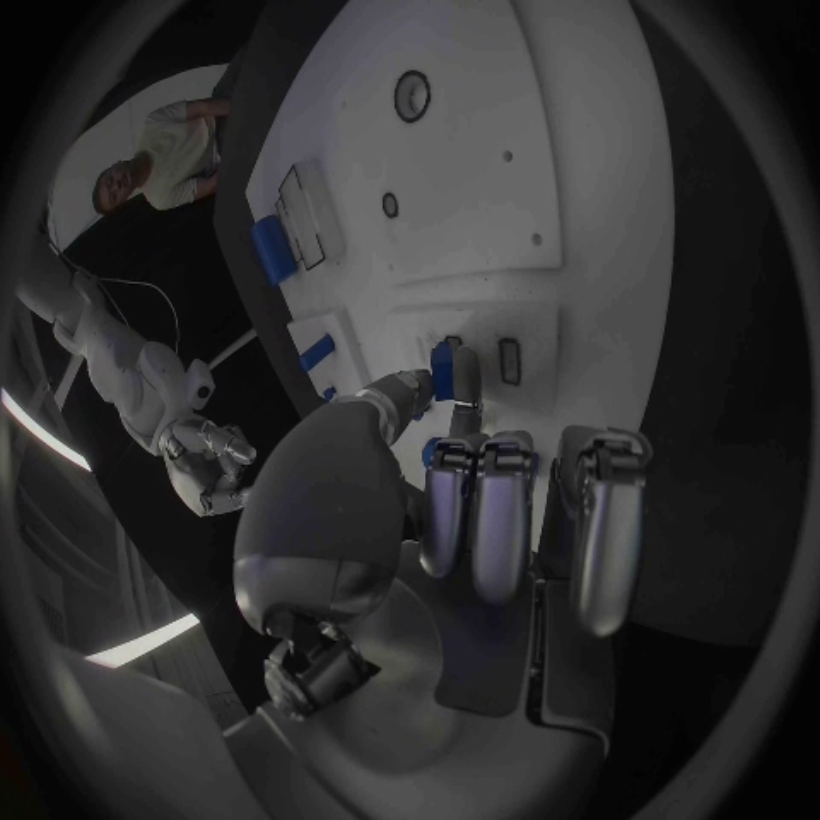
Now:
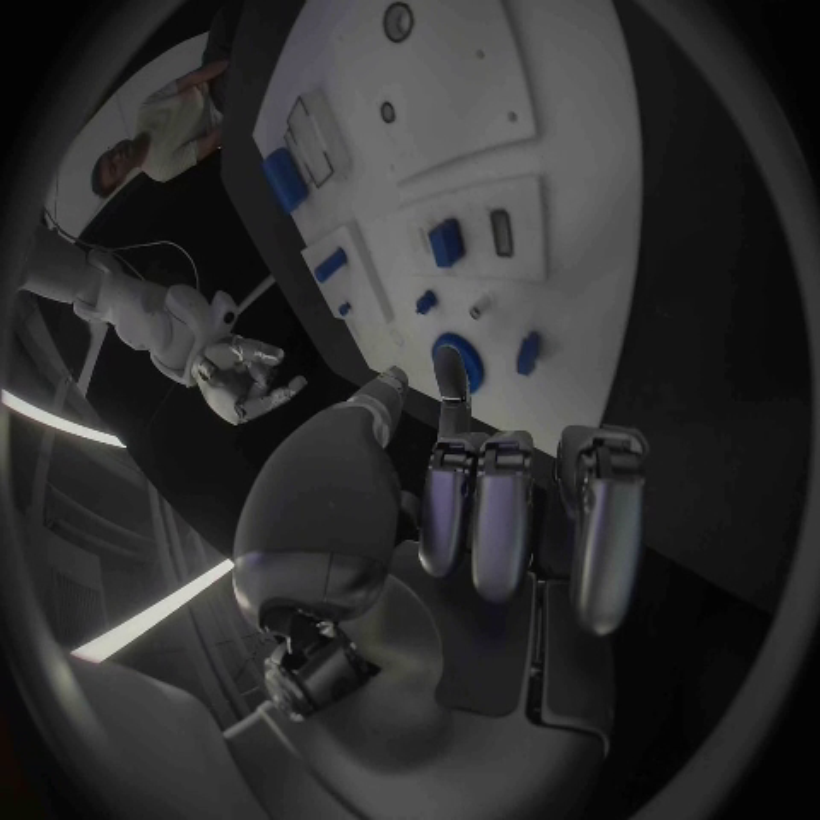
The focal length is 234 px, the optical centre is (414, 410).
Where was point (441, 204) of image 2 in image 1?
[444, 318]
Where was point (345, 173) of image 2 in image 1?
[338, 259]
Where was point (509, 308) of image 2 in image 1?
[509, 428]
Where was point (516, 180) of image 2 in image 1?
[533, 309]
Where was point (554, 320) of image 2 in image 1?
[555, 444]
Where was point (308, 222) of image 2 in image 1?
[296, 296]
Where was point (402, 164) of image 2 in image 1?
[403, 267]
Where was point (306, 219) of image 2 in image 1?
[294, 292]
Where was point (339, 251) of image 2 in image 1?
[327, 338]
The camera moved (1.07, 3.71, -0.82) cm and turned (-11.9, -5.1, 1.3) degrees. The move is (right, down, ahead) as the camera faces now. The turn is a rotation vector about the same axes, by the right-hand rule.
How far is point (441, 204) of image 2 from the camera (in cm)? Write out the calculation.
Match in image 1: (444, 318)
Lens distortion: too large to triangulate
Depth by eye ≈ 13.2 cm
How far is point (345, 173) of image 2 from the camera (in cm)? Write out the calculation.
Match in image 1: (338, 259)
Lens distortion: too large to triangulate
Depth by eye ≈ 17.1 cm
